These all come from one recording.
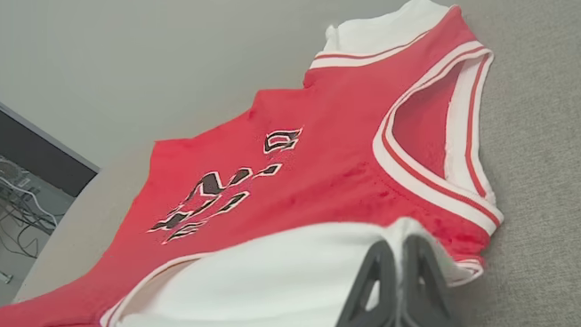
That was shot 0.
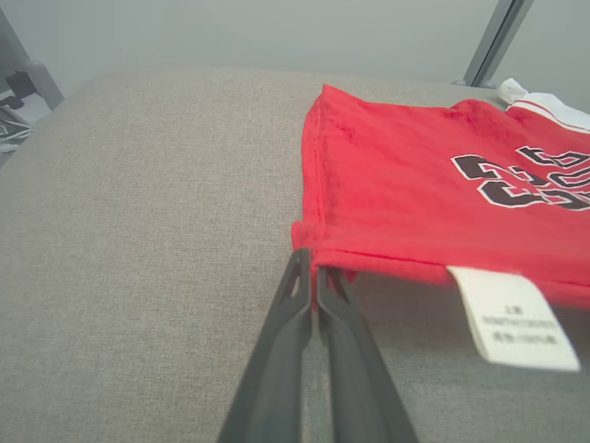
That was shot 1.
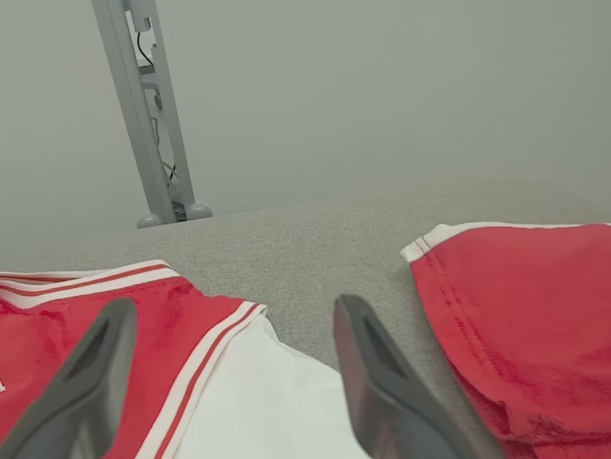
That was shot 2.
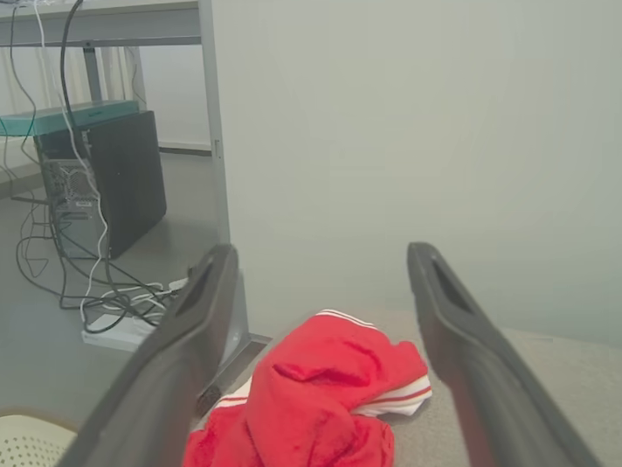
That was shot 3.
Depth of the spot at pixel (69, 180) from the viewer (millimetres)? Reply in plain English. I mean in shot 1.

Looking through the camera, the spot at pixel (69, 180) is about 283 mm away.

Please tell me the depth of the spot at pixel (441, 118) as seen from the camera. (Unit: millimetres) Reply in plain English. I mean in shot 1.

The camera is separated from the spot at pixel (441, 118) by 330 mm.

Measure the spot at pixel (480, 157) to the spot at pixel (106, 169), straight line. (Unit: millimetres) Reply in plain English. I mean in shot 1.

distance from the spot at pixel (480, 157) to the spot at pixel (106, 169) is roughly 348 mm

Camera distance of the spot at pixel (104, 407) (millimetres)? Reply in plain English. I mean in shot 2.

The depth of the spot at pixel (104, 407) is 77 mm.

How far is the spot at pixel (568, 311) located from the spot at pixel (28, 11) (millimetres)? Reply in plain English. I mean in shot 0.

The vector from the spot at pixel (568, 311) to the spot at pixel (28, 11) has a length of 1000 mm.

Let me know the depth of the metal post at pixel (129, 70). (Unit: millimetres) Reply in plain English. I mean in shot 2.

The metal post at pixel (129, 70) appears at a camera distance of 631 mm.

